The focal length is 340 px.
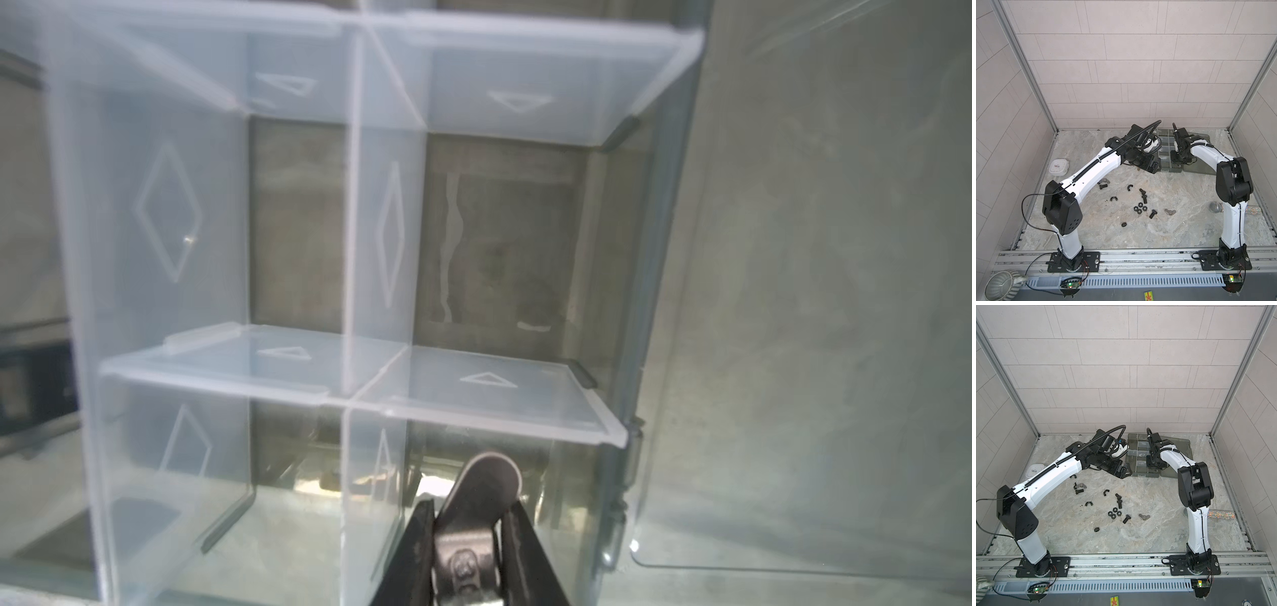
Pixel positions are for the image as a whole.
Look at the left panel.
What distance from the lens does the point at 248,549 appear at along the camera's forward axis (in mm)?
161

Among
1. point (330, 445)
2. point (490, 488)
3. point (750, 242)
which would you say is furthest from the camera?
point (330, 445)

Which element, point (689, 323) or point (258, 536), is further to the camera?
point (258, 536)

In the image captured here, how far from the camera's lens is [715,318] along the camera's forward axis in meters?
0.126

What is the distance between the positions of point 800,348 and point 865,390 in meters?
0.028

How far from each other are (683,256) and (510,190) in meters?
0.067

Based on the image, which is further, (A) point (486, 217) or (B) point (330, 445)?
(B) point (330, 445)

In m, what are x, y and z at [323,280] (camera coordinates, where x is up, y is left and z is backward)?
(0.016, 0.058, -0.134)

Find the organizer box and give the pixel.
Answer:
(656,263)

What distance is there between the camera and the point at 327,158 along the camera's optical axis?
0.410ft

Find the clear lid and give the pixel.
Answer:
[815,314]

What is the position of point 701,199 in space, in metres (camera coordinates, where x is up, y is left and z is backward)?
(0.041, -0.081, -0.119)

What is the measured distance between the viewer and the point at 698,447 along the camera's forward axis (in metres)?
0.134

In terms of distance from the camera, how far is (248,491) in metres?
0.152

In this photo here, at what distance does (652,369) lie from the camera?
13.0 cm

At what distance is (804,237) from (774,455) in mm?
78

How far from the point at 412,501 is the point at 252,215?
0.126 metres

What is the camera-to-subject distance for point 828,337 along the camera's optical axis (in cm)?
12.4

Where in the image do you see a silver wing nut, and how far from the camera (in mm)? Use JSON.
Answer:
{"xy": [484, 483], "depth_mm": 87}

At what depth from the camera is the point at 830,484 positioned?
133 millimetres
